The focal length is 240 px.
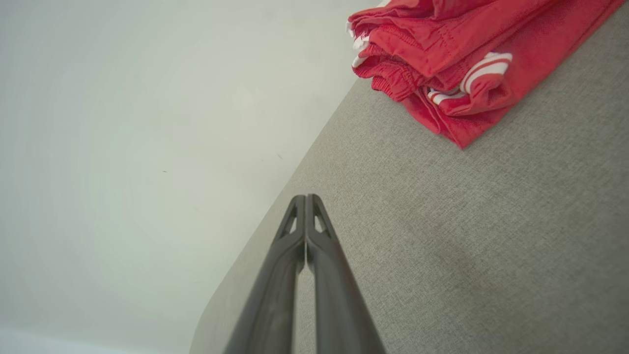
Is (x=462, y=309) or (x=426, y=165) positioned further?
(x=426, y=165)

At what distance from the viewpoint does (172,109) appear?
452 millimetres

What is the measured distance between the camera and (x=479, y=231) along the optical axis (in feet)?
0.511

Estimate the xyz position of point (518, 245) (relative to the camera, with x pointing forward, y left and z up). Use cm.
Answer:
(13.6, -11.9, -3.0)

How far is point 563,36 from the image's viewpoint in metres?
0.143

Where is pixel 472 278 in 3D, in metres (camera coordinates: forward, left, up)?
(0.149, -0.100, -0.053)

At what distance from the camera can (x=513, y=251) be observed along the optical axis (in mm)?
137

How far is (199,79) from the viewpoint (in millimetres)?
443

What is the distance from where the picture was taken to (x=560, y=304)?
11.2 cm

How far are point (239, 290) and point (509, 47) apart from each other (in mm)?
505

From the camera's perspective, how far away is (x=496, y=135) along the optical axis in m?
0.173

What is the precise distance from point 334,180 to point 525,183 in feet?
0.745

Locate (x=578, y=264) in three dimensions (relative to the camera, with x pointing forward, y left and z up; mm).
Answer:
(112, -132, -35)

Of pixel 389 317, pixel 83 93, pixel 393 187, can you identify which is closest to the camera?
pixel 389 317

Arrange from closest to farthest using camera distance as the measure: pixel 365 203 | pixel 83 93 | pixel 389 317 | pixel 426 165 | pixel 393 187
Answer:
pixel 389 317
pixel 426 165
pixel 393 187
pixel 365 203
pixel 83 93

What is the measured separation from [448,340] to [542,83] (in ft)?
0.607

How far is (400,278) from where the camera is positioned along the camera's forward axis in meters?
0.188

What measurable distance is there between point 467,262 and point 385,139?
0.170m

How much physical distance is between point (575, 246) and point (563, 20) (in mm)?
144

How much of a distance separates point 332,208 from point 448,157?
0.159 meters

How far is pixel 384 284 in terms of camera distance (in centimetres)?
19.7

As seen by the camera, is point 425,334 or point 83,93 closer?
point 425,334

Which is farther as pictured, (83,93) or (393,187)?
(83,93)
